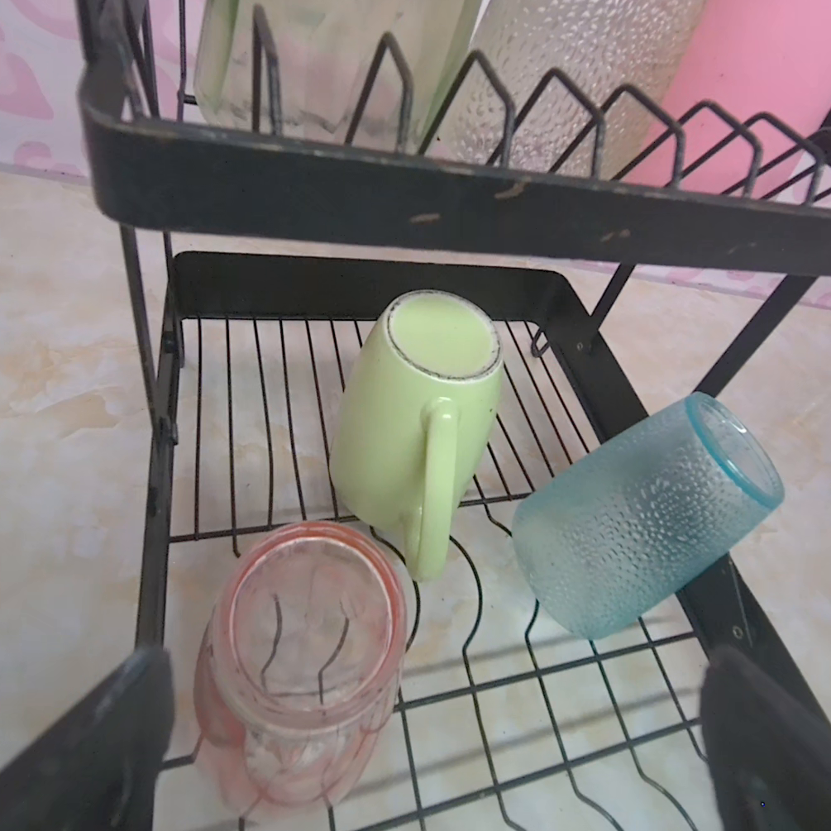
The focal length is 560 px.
Q1. Reading across the image the way English is read, which one comes later, the green mug @ (412, 427) or the teal cup @ (646, 511)?
A1. the teal cup

Q2. With image x growing to the right, if the target is the teal cup @ (646, 511) and the gripper is at the pink-orange cup @ (300, 666), is the error (target x minus gripper x) negative or positive?
A2. positive

Q3. If the photo is cropped starting at the lower edge, would the pink-orange cup @ (300, 666) be removed before the green mug @ (412, 427)?
A3. yes

